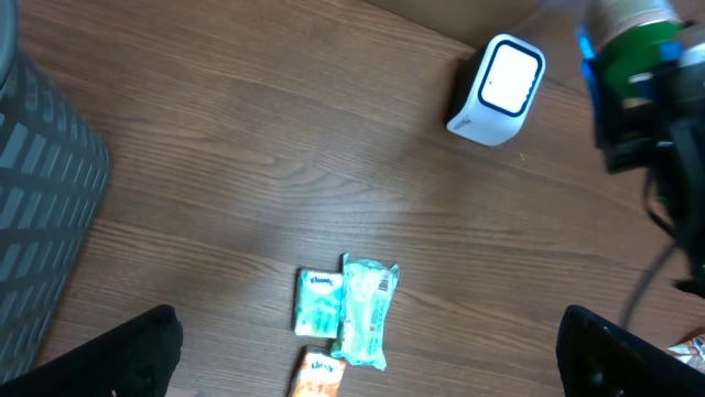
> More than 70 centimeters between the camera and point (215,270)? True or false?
false
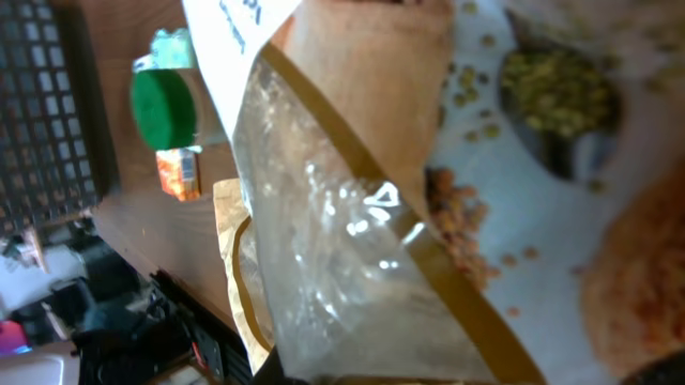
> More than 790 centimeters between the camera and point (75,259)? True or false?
false
